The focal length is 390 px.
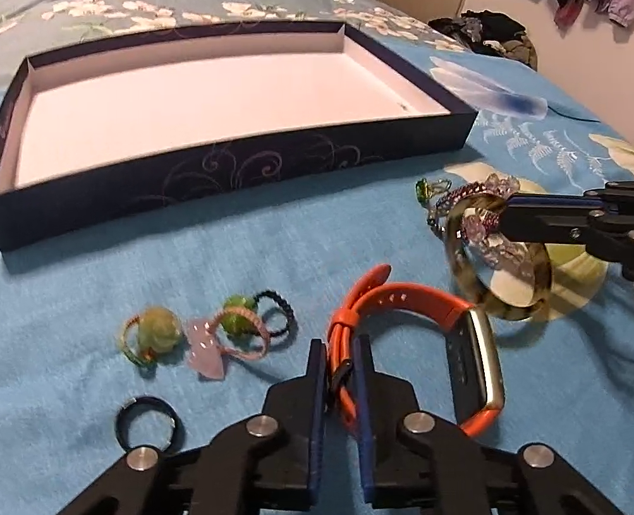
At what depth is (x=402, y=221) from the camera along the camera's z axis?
19.9cm

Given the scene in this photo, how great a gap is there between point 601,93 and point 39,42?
1.79 m

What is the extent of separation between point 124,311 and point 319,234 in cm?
9.4

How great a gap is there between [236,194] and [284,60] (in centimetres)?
18.6

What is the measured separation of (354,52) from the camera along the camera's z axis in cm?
33.6

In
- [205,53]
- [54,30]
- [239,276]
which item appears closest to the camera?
[239,276]

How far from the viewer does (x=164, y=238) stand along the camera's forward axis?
0.544 ft

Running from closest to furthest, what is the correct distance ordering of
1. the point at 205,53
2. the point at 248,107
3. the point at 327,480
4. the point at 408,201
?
the point at 327,480 < the point at 408,201 < the point at 248,107 < the point at 205,53

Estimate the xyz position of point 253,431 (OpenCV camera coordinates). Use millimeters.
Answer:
(-14, 37, 76)

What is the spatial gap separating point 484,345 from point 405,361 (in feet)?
0.11

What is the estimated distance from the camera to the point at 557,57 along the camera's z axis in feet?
4.28

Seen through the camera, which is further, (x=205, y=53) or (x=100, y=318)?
(x=205, y=53)

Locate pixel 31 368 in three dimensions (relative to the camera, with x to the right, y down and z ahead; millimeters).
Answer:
(-108, 42, 113)

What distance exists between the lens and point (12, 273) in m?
0.14

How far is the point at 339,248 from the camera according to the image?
180mm

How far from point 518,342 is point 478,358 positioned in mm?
50

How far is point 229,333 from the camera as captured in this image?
0.14m

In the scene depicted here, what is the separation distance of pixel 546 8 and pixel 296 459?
1.92 m

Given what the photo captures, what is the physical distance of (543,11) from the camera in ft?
4.13

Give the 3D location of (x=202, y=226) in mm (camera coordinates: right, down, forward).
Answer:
(-53, -14, 174)

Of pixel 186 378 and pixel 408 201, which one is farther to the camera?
pixel 408 201

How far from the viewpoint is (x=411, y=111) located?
11.30 inches

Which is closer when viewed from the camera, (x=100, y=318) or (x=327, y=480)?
(x=327, y=480)
